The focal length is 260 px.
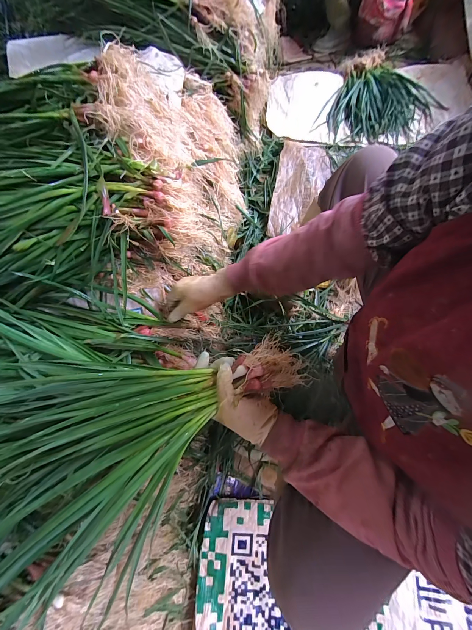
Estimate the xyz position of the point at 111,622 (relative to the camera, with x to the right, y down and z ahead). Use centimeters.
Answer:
(-20.5, 50.6, 43.0)

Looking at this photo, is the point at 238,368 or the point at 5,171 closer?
the point at 238,368

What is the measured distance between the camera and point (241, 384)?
13.70 inches

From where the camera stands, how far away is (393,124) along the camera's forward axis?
3.608 feet

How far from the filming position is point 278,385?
1.217 feet

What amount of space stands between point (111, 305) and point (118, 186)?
223 mm

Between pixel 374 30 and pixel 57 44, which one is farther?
pixel 374 30

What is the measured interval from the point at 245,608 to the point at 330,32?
2328 millimetres

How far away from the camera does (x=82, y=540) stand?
13.45 inches

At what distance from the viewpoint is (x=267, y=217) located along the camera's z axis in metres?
0.891

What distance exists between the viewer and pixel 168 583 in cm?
56.7

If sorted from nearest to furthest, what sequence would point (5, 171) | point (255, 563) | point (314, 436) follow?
point (314, 436), point (5, 171), point (255, 563)

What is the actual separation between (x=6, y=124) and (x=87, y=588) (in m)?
0.746

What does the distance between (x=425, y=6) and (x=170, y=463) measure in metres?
2.434

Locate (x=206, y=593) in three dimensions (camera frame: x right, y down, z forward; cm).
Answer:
(-6.6, 61.4, 57.7)

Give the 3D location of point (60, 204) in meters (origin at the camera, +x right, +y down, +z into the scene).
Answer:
(-0.290, -0.182, 0.432)

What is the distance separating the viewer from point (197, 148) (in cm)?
62.7

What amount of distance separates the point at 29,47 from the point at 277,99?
95.7 centimetres

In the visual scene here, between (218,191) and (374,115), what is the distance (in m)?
0.950

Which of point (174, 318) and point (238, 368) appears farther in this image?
point (174, 318)

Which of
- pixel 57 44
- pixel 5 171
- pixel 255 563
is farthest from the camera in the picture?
pixel 57 44

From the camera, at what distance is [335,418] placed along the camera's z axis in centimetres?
71.5

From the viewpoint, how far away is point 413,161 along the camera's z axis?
254mm
